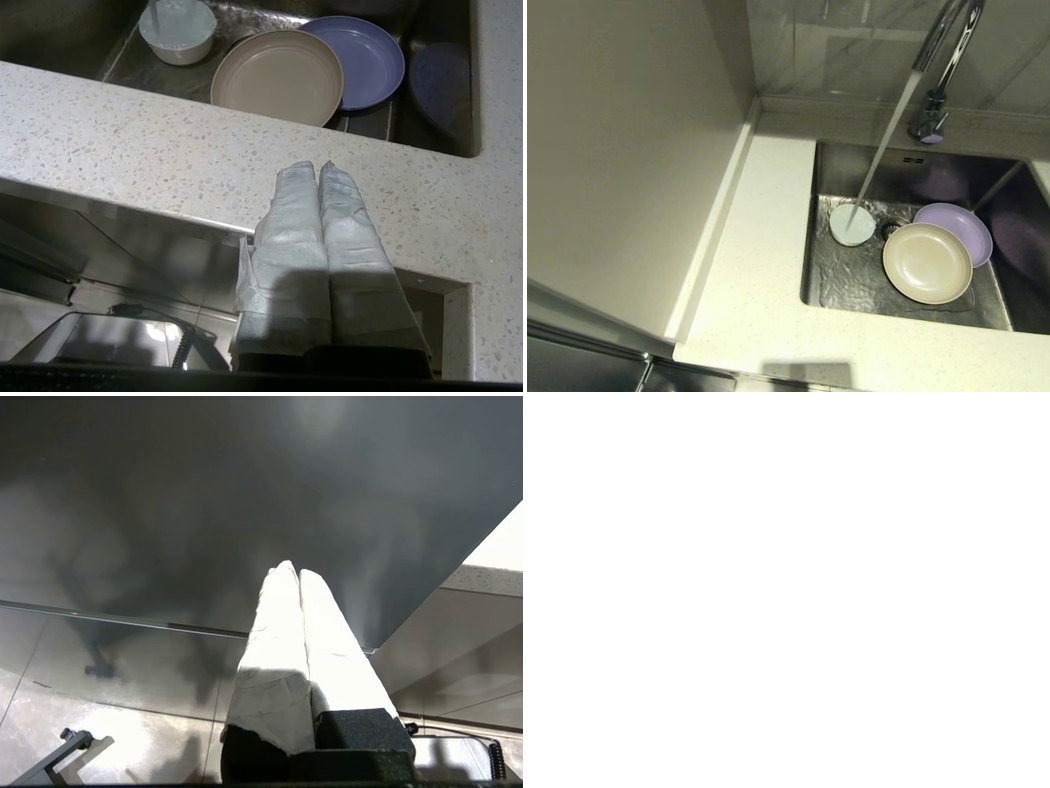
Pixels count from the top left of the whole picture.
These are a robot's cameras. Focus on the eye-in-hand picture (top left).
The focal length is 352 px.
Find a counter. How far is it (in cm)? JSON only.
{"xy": [94, 141], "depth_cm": 25.7}
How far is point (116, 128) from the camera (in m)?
0.262
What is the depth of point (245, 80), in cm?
52.0
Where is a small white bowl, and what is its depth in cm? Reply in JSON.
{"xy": [178, 29], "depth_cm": 54.9}
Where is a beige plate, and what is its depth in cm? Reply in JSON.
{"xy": [277, 77], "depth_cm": 51.5}
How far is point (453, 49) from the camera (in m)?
0.353
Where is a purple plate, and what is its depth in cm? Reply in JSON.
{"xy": [366, 60], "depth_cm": 55.6}
